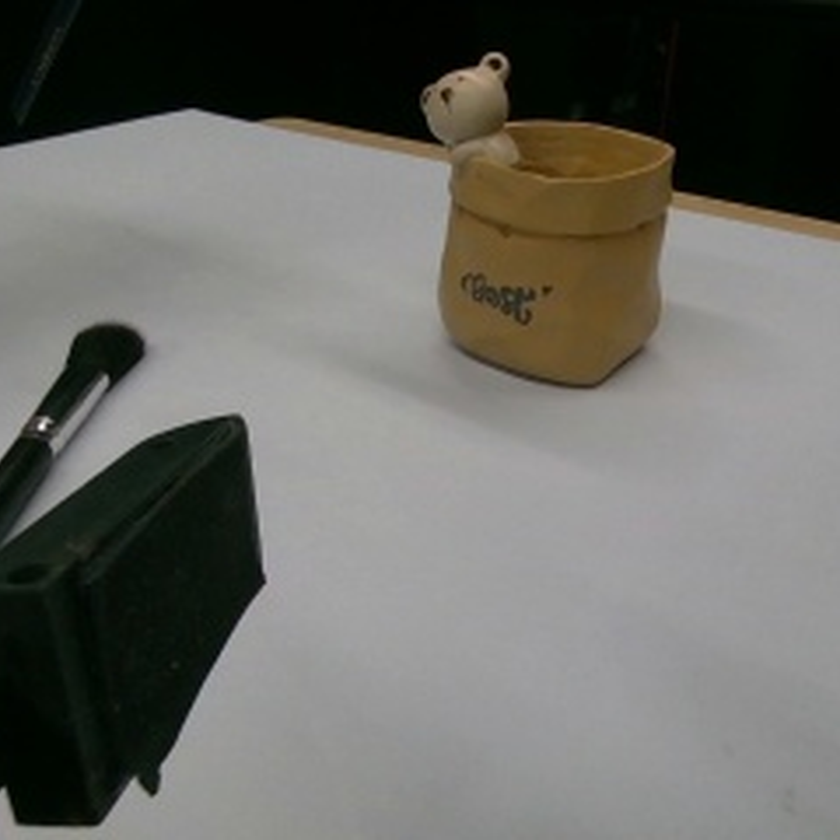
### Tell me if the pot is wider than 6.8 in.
No

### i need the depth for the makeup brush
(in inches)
About 8.7 in from the camera.

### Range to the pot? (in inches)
The pot sits about 10.1 in away.

